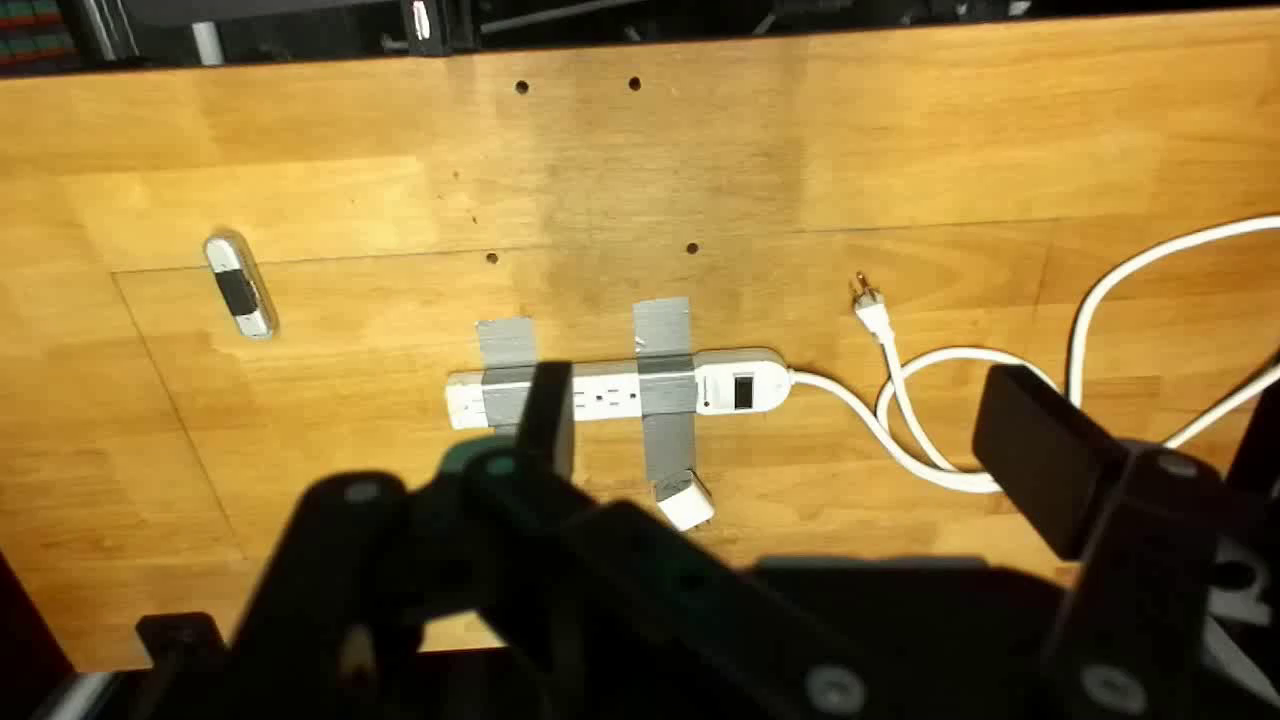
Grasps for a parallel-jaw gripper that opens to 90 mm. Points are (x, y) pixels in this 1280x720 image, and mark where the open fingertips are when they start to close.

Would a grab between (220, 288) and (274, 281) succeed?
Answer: Yes

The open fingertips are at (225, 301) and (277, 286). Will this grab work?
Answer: Yes

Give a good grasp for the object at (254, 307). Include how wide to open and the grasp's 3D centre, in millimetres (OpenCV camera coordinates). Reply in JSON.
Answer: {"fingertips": [[202, 278], [285, 274]], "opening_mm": 65, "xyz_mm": [-317, -69, 583]}

